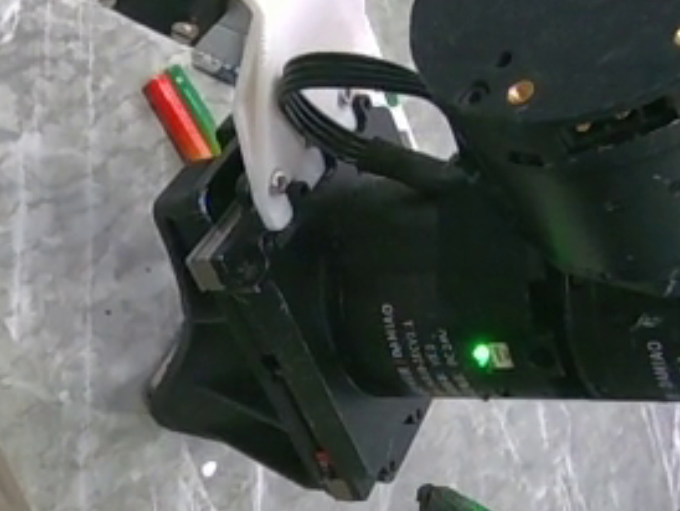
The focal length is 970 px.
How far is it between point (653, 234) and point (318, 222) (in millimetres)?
93

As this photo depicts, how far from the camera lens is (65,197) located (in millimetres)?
337

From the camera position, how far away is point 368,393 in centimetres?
25.0

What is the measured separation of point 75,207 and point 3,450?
96mm

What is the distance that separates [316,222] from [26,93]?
0.509ft

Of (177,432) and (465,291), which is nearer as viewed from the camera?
(465,291)

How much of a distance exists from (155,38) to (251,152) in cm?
20.1

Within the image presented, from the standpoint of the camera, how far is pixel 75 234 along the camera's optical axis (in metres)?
0.335

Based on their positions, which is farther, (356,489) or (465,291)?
(356,489)

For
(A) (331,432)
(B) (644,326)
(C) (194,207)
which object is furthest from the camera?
(A) (331,432)

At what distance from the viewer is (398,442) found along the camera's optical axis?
0.876 feet

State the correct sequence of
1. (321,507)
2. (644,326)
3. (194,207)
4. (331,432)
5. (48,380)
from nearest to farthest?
(644,326), (194,207), (331,432), (48,380), (321,507)

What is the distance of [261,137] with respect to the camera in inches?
8.57

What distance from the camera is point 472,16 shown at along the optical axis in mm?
154

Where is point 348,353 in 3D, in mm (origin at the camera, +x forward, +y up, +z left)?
(239, -24, -2)

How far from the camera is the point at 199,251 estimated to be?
8.64 inches

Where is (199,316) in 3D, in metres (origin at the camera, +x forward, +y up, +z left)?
(0.260, -0.016, 0.037)

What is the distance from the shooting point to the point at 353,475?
0.255m

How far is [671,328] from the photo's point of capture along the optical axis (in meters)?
0.200

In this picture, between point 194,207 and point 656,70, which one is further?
point 194,207

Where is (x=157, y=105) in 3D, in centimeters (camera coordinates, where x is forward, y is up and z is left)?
(38.5, 5.9, 7.2)

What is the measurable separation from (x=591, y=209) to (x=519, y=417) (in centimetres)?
37.8

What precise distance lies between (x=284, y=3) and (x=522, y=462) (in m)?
0.353
